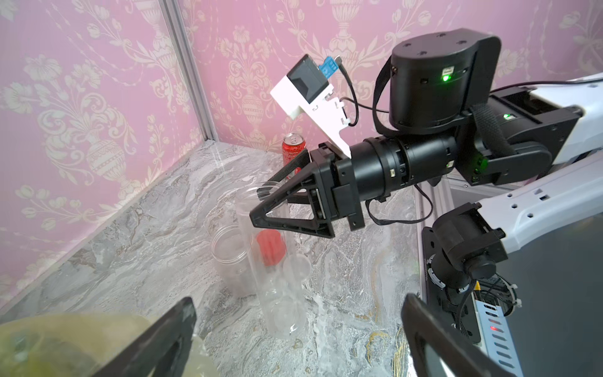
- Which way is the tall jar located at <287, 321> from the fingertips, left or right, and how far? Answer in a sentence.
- Measured sideways from the fingers, the position of the tall jar located at <287, 321> is 1.9cm to the left.
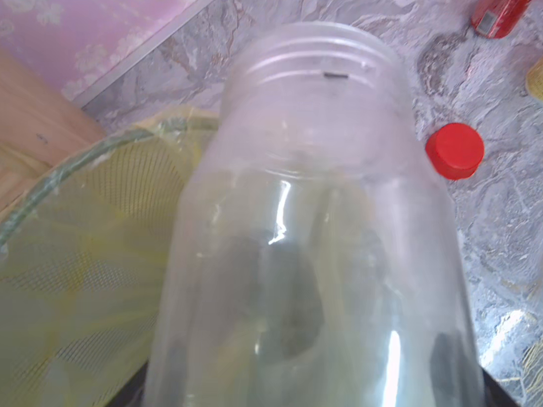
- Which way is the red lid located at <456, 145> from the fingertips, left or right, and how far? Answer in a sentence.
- Measured sideways from the fingers, the position of the red lid located at <456, 145> is 19.6cm to the right.
